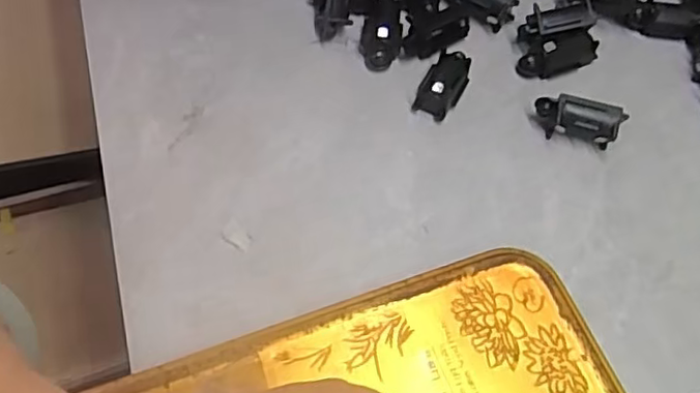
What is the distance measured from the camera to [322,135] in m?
0.281

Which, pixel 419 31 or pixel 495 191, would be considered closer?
pixel 495 191

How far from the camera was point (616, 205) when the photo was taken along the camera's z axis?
269mm

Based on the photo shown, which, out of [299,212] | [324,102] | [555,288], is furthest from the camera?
[324,102]

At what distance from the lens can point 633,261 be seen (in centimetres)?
25.8

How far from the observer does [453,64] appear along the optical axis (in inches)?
11.29

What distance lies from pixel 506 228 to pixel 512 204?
0.012 metres

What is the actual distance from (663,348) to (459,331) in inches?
3.12

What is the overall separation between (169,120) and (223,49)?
0.046 m

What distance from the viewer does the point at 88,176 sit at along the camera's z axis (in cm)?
85.8

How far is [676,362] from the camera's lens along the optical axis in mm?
240

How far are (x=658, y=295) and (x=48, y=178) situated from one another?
30.86 inches

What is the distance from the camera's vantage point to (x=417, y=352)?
8.74 inches

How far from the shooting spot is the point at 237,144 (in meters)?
0.275

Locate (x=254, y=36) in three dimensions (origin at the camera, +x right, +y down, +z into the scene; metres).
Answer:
(-0.044, -0.074, 0.305)

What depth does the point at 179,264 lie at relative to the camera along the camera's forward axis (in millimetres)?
248

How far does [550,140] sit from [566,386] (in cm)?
11.0

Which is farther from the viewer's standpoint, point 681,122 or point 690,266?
point 681,122

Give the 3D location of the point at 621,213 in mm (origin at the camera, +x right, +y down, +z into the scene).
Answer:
(110, 7, 267)

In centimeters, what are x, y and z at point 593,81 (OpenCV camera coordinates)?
(11.0, -5.2, 29.7)

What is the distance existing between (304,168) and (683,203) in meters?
0.156

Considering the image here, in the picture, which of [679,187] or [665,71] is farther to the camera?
[665,71]

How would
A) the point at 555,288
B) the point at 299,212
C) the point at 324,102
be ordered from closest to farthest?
the point at 555,288 < the point at 299,212 < the point at 324,102
